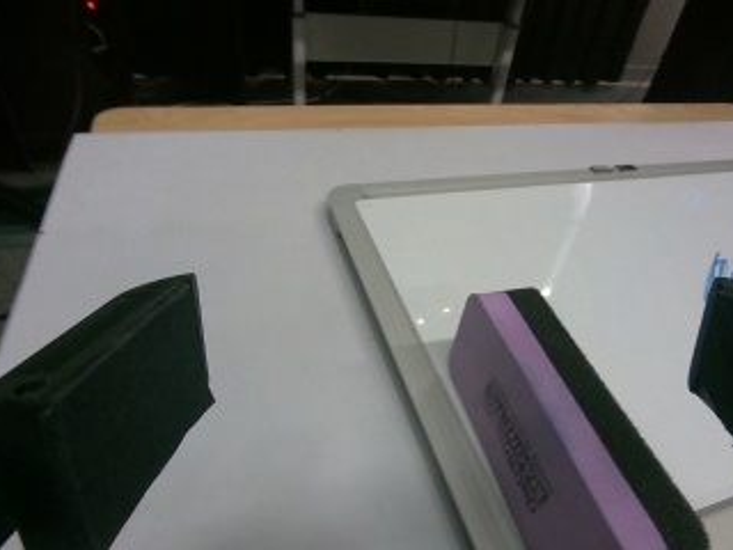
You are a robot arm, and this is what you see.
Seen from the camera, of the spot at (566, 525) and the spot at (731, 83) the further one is the spot at (731, 83).
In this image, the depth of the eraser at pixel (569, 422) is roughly 14.7 cm.
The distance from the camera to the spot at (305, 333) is 24.3 cm.
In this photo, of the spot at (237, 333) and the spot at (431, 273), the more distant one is the spot at (431, 273).
